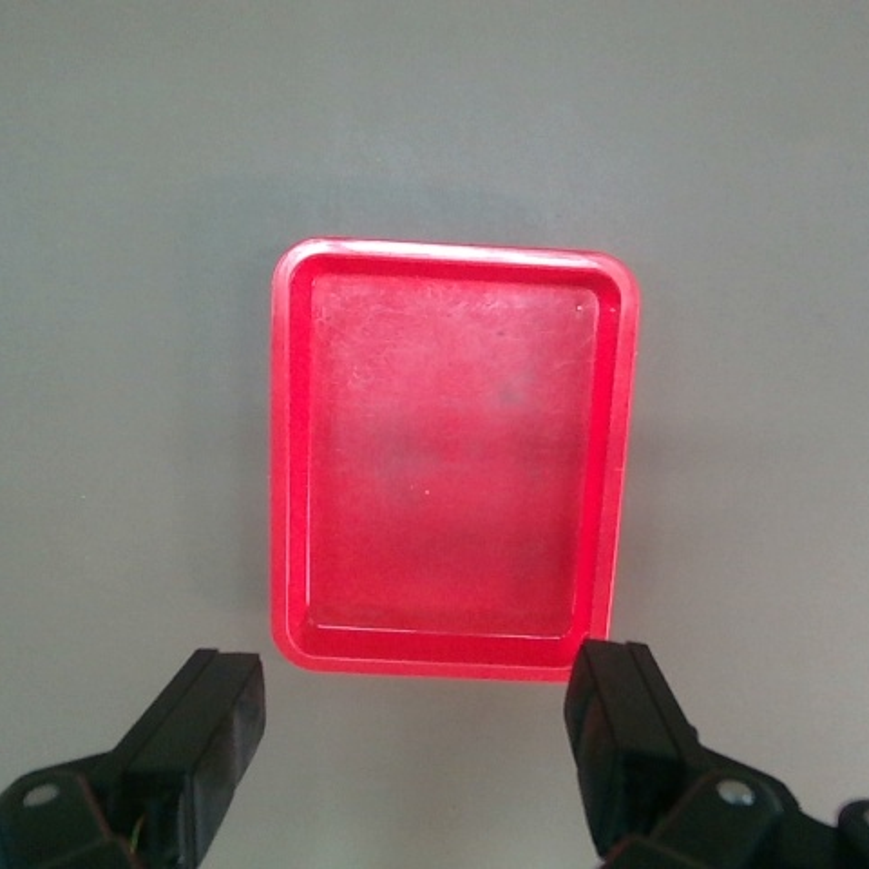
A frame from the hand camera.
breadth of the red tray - 26.2cm.
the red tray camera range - 54.1cm.
